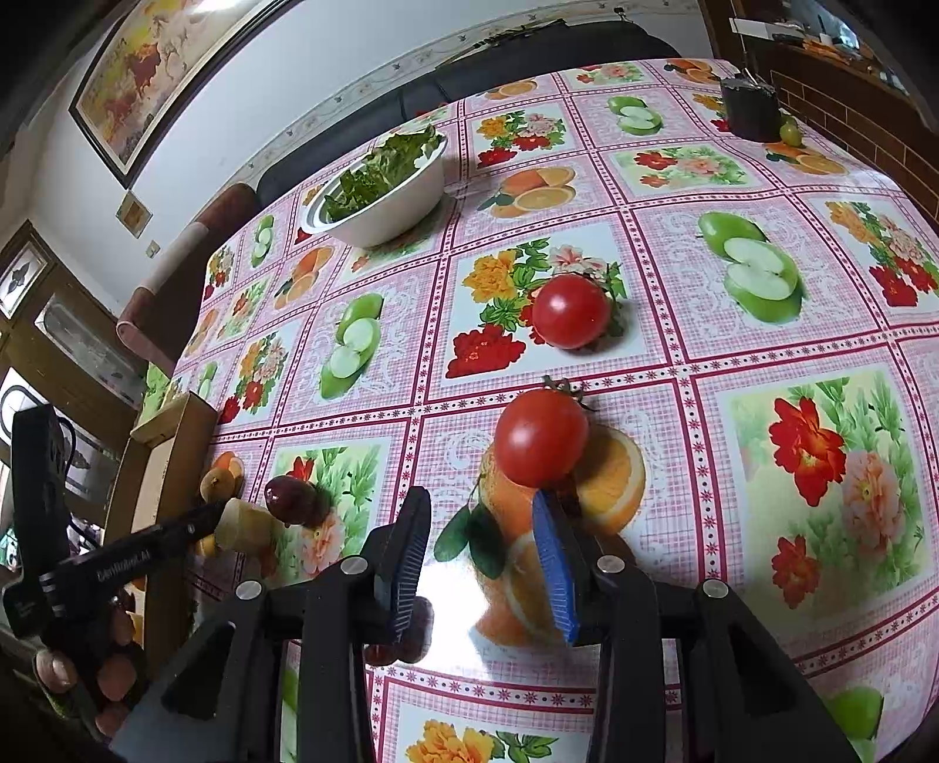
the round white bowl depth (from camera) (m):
0.25
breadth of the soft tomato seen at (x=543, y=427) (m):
0.03
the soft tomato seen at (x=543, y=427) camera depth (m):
0.11
